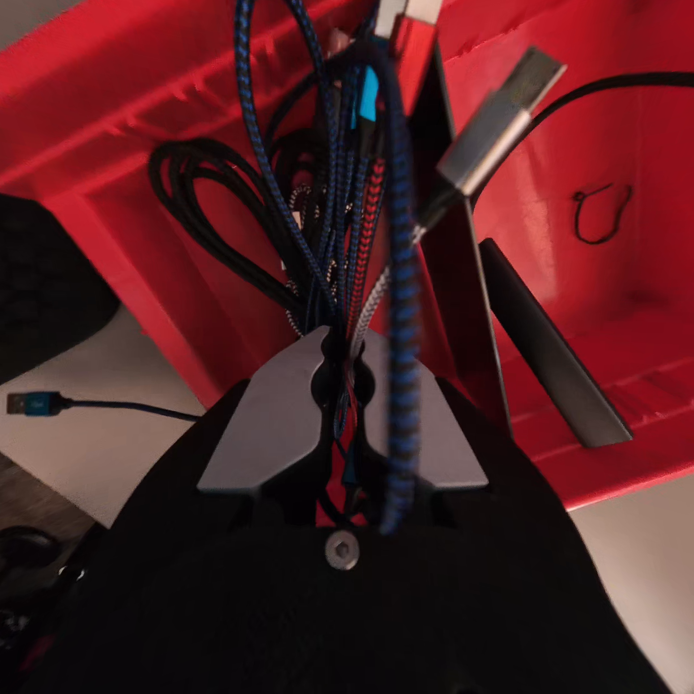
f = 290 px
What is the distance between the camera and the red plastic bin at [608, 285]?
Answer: approximately 200 millimeters
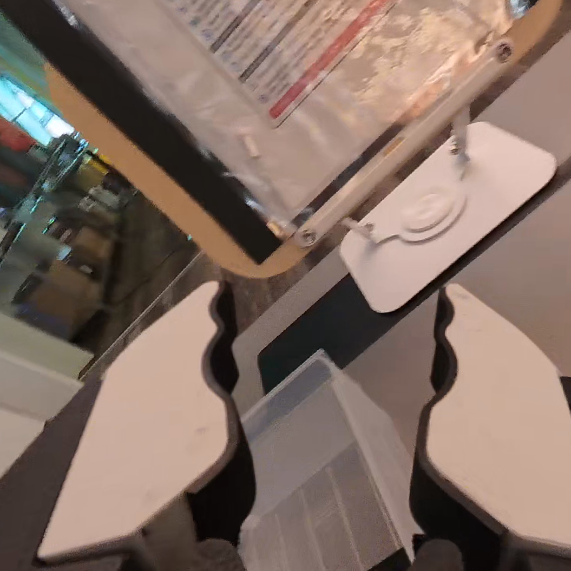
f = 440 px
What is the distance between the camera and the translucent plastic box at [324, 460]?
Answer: approximately 398 millimeters
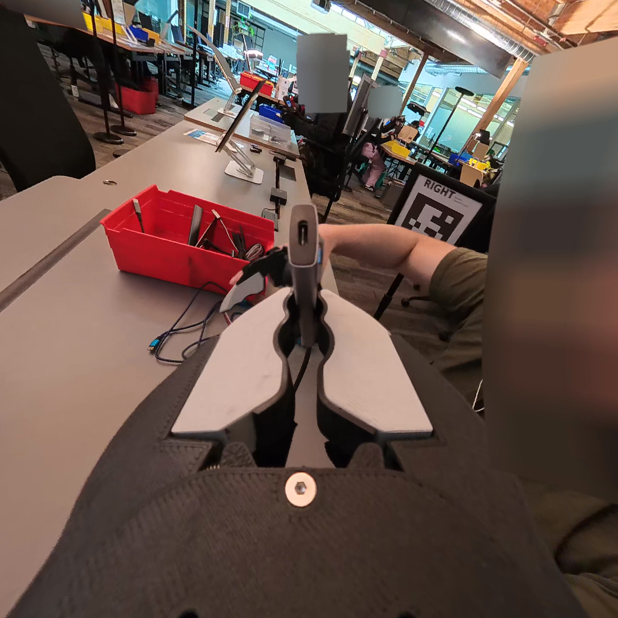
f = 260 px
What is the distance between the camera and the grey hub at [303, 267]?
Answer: approximately 87 millimeters
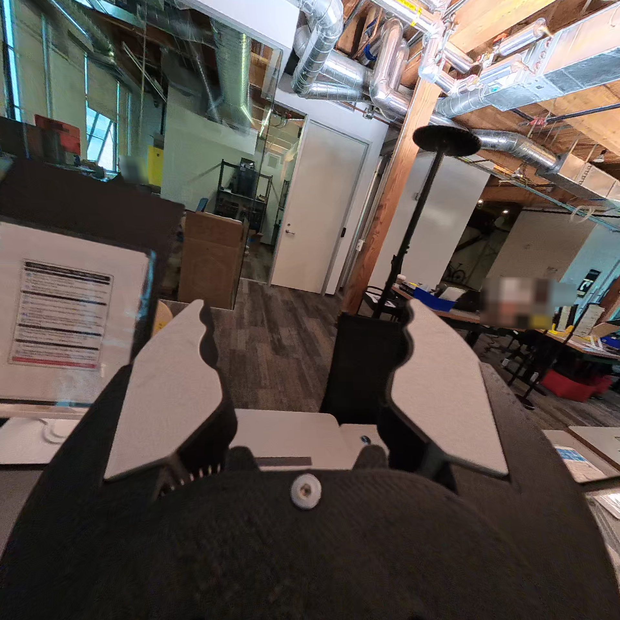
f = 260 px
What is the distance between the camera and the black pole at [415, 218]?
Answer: approximately 1769 millimeters
